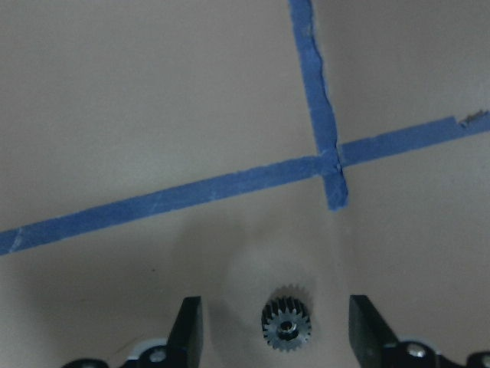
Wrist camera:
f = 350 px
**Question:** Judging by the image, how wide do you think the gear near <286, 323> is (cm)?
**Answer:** 2 centimeters.

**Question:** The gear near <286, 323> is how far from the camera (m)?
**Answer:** 0.16 meters.

